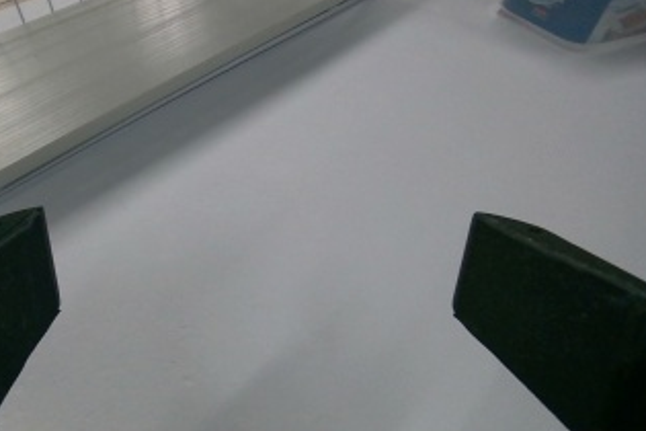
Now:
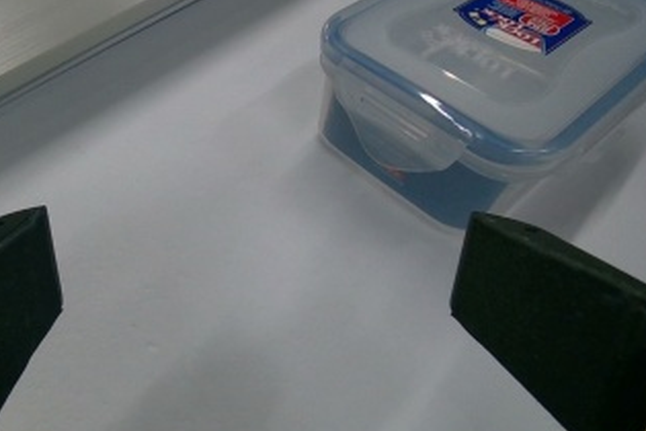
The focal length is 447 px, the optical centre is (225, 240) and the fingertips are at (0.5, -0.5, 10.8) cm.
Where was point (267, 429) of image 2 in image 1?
out of view
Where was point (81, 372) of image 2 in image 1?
[124, 403]
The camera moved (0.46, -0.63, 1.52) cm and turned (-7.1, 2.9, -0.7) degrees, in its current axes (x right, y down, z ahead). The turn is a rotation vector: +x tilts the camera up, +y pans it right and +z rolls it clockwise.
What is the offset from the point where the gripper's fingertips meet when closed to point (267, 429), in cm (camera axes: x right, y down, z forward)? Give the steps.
Same point in image 1: out of view, so can't triangulate
Depth: about 13.4 cm
Right of the camera = (x - centre x) * depth / focal length = (267 - 225) * 13.4 / 447 = 1.3 cm
Down from the camera = (y - centre y) * depth / focal length = (429 - 240) * 13.4 / 447 = 5.7 cm
Offset = (right, down, depth) - fingertips = (1.3, 5.7, 13.4) - (0.5, -0.5, 10.8) = (0.8, 6.2, 2.6) cm
Would the fingertips close on that exact spot? no
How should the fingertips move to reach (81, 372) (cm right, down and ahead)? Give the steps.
Same point in image 1: (124, 403)
Lens distortion: small
With the camera's turn undone = (124, 403) rotated by (7.1, -2.9, 0.7) degrees = (102, 343)
Shift in y = 343 - 372 = -29 px
Pixels from centre = 343 - 240 = 103 px
Depth = (focal length * move down - pixels from centre * move ahead) / shift = (447 * (-0.63) - 103 * 1.52) / (-29) = (-281.61 - 156.56) / (-29) = -438.17 / (-29) = 15.1 cm
Right of the camera = (x - centre x) * depth / focal length = (81 - 225) * 15.1 / 447 = -4.9 cm
Down from the camera = (y - centre y) * depth / focal length = (372 - 240) * 15.1 / 447 = 4.5 cm
Offset = (right, down, depth) - fingertips = (-4.9, 4.5, 15.1) - (0.5, -0.5, 10.8) = (-5.4, 5.0, 4.3) cm
Would the fingertips close on that exact spot? no
